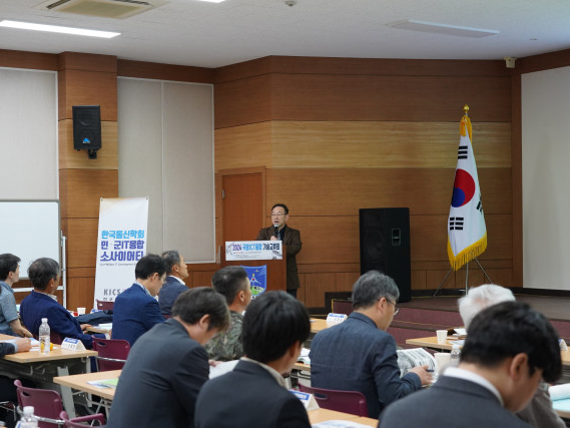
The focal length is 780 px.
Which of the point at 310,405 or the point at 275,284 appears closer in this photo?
the point at 310,405

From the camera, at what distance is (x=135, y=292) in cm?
544

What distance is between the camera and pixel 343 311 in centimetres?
1051

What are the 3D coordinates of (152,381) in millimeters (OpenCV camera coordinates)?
(-512, 648, 3001)

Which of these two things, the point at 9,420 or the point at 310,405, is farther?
the point at 9,420

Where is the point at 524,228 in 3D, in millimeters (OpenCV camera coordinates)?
(3475, 204, 11322)

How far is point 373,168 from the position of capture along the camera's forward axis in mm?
10948

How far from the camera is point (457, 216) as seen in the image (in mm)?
10572

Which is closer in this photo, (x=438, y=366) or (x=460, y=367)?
(x=460, y=367)

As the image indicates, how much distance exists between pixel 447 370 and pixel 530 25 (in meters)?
8.20

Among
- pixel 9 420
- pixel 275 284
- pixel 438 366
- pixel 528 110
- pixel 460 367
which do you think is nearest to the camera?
pixel 460 367

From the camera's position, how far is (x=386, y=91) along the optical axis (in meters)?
11.0

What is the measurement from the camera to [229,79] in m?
11.3

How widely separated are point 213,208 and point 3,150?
10.2 feet

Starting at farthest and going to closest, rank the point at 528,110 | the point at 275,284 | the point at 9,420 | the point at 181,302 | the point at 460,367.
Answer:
1. the point at 528,110
2. the point at 275,284
3. the point at 9,420
4. the point at 181,302
5. the point at 460,367

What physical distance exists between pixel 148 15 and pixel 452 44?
407 cm

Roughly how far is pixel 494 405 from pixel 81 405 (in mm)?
4630

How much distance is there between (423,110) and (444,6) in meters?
2.90

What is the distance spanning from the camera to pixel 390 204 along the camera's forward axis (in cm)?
1101

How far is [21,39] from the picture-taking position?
9550 millimetres

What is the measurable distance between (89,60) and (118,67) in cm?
54

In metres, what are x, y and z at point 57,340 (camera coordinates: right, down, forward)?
(-1.77, 0.98, 6.04)

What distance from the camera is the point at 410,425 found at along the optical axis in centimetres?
181
